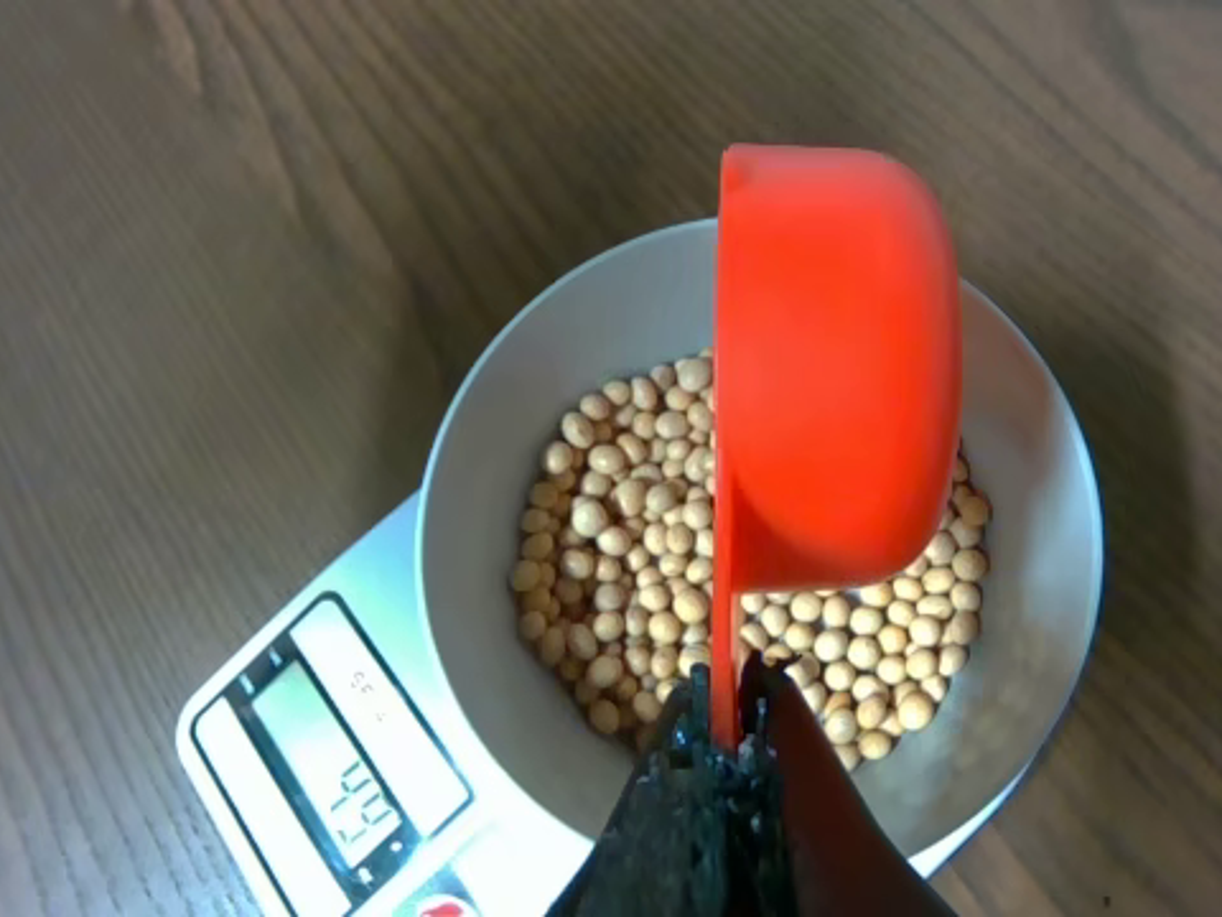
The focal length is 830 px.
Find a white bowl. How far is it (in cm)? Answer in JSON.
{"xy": [619, 319], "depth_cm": 17.5}
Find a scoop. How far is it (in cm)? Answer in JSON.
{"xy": [838, 289], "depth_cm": 9.4}
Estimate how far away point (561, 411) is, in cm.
18.0
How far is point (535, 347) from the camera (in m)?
0.167
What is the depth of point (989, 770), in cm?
13.6
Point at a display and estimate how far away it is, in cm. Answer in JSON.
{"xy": [357, 816], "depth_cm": 20.3}
